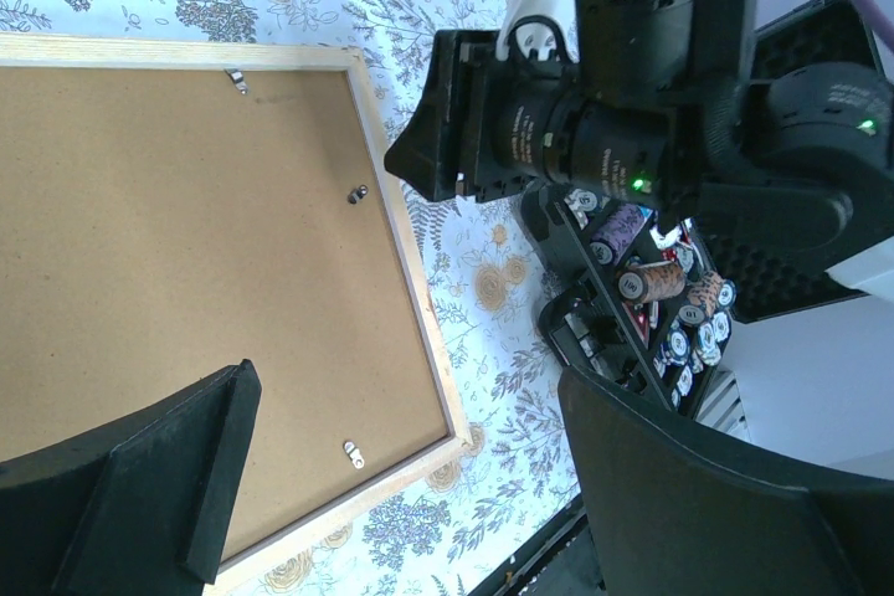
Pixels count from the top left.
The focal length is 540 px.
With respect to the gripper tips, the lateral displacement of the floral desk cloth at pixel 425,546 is 1.1 centimetres right.
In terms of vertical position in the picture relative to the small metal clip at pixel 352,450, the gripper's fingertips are further up.
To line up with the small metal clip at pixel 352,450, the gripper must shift left.
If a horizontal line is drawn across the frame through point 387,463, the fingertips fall above it.
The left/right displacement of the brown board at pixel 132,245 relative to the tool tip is 16.9 centimetres left.
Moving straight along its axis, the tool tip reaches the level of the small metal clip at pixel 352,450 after 9.0 centimetres.
